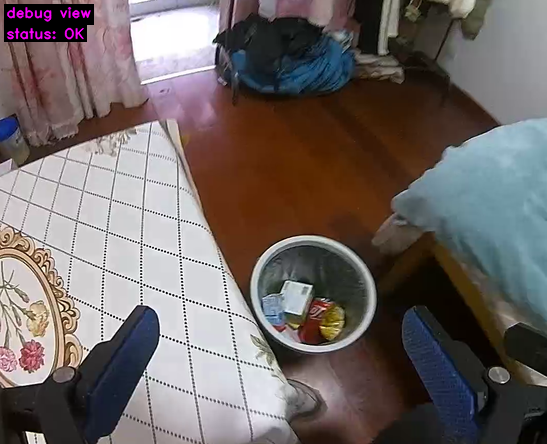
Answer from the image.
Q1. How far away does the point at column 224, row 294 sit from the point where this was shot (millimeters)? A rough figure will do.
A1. 395 millimeters.

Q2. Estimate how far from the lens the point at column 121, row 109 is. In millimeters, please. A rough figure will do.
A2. 1266 millimeters.

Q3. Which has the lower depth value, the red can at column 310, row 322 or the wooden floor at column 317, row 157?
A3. The red can.

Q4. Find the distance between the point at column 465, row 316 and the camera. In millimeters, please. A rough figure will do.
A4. 869 millimeters.

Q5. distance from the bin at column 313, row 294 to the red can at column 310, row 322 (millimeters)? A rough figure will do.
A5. 82 millimeters.

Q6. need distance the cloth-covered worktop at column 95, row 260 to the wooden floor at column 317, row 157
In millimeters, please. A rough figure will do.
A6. 955 millimeters.

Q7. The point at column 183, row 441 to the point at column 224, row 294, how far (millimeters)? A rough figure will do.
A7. 194 millimeters.

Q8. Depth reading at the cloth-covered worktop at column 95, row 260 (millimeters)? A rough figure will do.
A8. 394 millimeters.

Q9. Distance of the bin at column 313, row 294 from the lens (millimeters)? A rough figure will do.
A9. 759 millimeters.

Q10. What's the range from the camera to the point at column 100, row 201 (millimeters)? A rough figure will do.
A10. 453 millimeters.

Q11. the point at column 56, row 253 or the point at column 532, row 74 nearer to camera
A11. The point at column 56, row 253.

